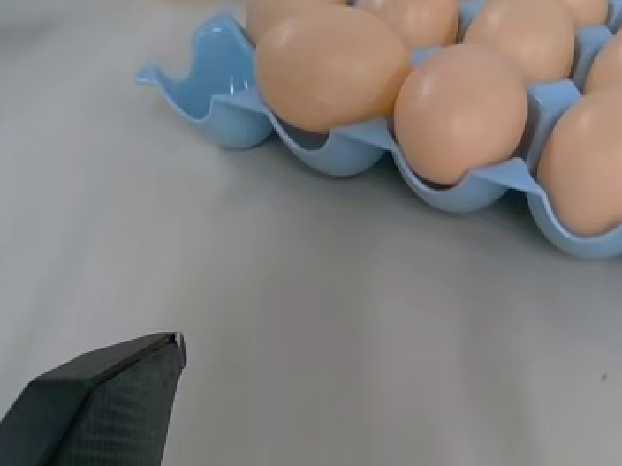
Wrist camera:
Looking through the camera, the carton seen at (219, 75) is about 27.8 cm away.
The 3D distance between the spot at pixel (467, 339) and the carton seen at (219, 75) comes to 14.6 cm.
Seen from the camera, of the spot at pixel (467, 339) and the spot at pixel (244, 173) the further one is the spot at pixel (244, 173).
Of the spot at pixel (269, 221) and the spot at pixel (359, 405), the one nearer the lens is the spot at pixel (359, 405).
